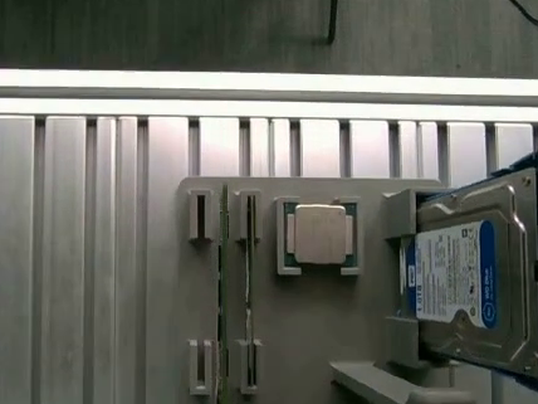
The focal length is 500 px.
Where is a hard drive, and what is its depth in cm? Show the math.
Position in the image: (492, 264)
Opposite edges: (492, 367), (495, 177)
Apparent span = √((495 − 492)² + (367 − 177)²) = 190 px
Physical span ≈ 10.2 cm
Distance from the camera = focal length × physical span ÷ apparent span = 500 × 10.2 ÷ 190 = 26.8 cm
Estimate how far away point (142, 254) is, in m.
0.381
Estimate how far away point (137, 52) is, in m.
1.241
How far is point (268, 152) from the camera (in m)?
0.389
